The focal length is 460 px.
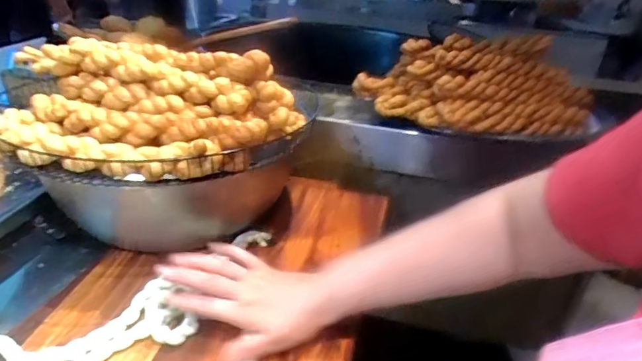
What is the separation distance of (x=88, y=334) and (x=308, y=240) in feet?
0.954

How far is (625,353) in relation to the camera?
0.242 meters

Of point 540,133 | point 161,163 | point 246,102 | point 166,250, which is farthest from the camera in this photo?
point 540,133

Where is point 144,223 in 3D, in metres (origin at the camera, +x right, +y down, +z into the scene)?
(-0.207, 0.051, 0.539)

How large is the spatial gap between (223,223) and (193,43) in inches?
16.68

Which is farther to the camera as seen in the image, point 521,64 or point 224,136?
point 521,64

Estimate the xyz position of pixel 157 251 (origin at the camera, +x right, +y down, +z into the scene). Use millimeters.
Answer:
(-208, 91, 586)

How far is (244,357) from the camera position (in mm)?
434

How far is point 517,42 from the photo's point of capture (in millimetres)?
846

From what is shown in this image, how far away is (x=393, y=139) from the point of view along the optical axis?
78.6cm

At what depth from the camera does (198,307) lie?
44.9cm

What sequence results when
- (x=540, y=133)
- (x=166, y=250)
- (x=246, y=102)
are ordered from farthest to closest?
(x=540, y=133) > (x=166, y=250) > (x=246, y=102)

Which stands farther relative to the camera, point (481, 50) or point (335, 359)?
point (481, 50)

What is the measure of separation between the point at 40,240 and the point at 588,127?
2.831 feet

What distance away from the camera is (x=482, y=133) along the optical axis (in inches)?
28.63

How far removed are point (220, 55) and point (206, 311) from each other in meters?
0.270

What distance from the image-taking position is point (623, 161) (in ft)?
0.986

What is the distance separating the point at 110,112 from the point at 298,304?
0.922 ft

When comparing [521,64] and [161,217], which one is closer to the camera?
[161,217]

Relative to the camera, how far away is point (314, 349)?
1.549 feet

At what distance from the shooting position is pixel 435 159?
0.789 m

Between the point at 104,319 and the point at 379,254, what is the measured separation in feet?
0.968

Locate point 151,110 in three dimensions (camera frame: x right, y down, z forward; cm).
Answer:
(-18.1, -7.5, 49.2)
